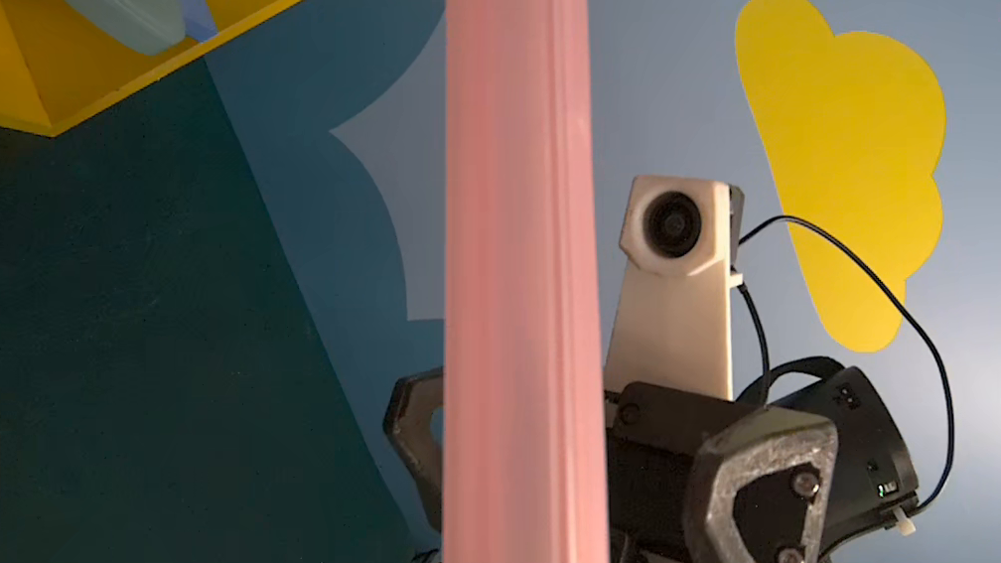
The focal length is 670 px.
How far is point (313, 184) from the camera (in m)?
0.74
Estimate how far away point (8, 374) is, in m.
0.37
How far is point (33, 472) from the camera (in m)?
0.36
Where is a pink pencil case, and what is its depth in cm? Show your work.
Position in the image: (518, 291)
Edges: (446, 269), (595, 267)
Size in pixels = √((595 − 446)² + (269 − 267)²) = 149 px
True size ≈ 1.9 cm
Depth = focal length × true size / size in pixels = 670 × 1.9 / 149 = 8.5 cm
